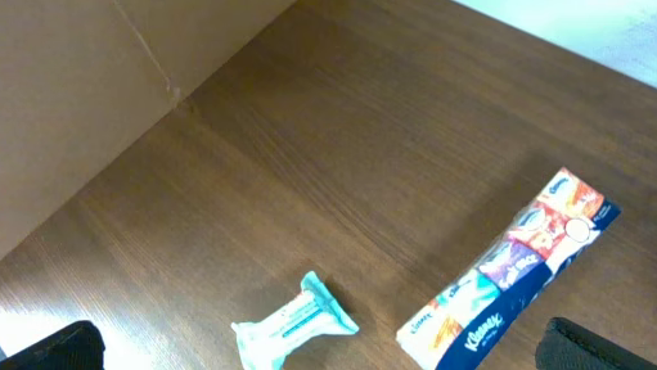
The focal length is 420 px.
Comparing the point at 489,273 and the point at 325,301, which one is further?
the point at 325,301

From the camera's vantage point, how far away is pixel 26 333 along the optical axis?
517 millimetres

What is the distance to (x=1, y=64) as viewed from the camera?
0.452 meters

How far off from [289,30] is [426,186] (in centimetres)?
36.7

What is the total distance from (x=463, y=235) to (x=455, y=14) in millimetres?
382

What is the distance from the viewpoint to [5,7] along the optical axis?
0.429 meters

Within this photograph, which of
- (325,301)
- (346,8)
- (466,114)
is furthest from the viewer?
(346,8)

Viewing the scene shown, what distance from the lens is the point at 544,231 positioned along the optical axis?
16.86 inches

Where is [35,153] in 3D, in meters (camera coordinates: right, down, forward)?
(-0.370, -0.039, 0.531)

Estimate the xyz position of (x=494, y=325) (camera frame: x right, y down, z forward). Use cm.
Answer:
(15.9, 13.6, 39.4)

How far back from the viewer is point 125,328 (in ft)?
1.650

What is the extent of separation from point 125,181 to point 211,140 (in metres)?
0.136

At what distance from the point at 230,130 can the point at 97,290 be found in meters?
0.280

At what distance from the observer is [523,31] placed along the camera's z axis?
2.103 feet

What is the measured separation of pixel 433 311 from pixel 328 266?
0.144 m

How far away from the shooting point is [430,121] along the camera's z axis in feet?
1.921

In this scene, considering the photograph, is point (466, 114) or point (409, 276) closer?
point (409, 276)

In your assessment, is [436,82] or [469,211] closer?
[469,211]

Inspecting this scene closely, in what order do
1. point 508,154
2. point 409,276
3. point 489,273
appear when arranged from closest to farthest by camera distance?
point 489,273, point 409,276, point 508,154

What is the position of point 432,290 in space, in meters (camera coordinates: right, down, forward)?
(0.120, 0.122, 0.475)

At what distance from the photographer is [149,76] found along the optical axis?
60.1 centimetres

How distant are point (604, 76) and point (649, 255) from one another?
264mm

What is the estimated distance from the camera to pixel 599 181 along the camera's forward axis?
50.9 cm
